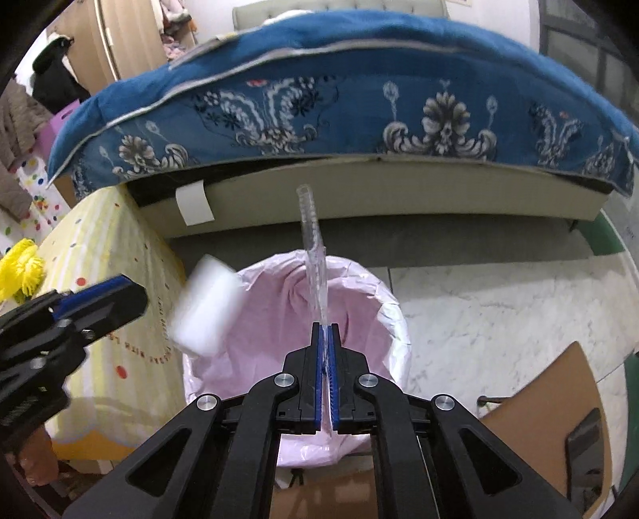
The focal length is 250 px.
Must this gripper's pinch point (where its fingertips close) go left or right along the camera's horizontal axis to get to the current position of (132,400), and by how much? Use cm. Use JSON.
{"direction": "left", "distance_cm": 19.2}

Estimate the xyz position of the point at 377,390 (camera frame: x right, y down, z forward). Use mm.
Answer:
(18, 39, 72)

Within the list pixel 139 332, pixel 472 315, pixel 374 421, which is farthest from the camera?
pixel 472 315

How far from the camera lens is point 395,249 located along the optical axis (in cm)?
66.5

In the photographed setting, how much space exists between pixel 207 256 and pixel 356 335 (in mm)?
568

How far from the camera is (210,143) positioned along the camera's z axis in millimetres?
364

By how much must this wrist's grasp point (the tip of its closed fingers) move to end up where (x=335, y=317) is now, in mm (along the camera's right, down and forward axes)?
(18, 34, 249)

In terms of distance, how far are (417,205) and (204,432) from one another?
57.8 cm

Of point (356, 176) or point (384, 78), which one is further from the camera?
point (356, 176)

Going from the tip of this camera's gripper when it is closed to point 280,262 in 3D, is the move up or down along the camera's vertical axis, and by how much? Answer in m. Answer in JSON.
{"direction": "up", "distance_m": 0.048}

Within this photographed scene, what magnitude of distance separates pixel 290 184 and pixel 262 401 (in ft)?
1.563

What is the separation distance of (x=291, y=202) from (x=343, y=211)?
121 millimetres

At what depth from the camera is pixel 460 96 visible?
0.903ft

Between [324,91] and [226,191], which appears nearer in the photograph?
[324,91]

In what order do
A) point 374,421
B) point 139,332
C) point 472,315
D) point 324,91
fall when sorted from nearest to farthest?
point 374,421 < point 139,332 < point 324,91 < point 472,315

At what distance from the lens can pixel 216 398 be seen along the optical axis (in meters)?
0.065

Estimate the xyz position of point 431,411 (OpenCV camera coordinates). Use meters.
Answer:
(0.033, 0.042, 0.061)

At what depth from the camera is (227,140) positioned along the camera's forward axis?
363 millimetres

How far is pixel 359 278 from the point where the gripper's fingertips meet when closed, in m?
0.183

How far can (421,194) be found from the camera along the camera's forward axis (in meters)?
0.500

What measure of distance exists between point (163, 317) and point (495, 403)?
2.231 feet

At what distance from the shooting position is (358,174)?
1.526 ft

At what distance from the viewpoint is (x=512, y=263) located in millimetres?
585

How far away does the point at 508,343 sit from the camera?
0.461 metres

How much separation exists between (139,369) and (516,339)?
748mm

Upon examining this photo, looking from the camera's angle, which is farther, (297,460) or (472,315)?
(472,315)

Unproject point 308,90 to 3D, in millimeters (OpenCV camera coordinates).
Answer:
(-22, -273, 298)
